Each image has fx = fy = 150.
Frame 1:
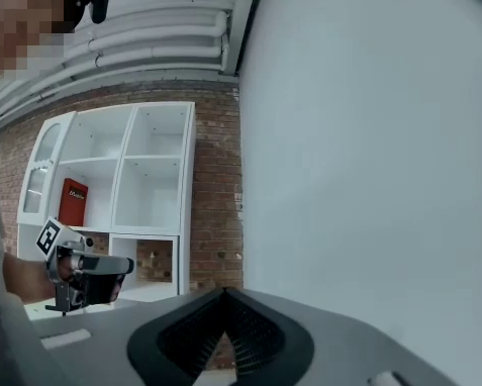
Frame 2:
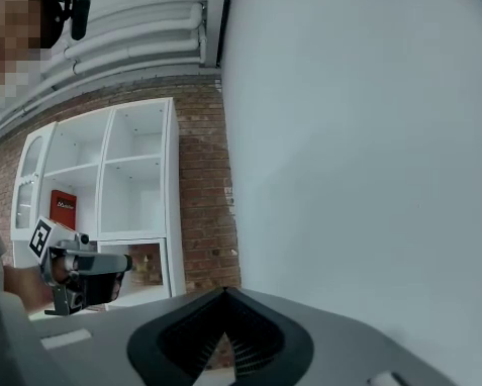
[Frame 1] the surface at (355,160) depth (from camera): 22.1 cm
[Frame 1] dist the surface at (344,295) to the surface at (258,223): 45.8 cm
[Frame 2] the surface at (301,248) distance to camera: 27.7 cm
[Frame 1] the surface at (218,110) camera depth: 110.3 cm
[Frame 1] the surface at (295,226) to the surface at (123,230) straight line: 60.2 cm
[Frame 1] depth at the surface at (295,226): 38.3 cm
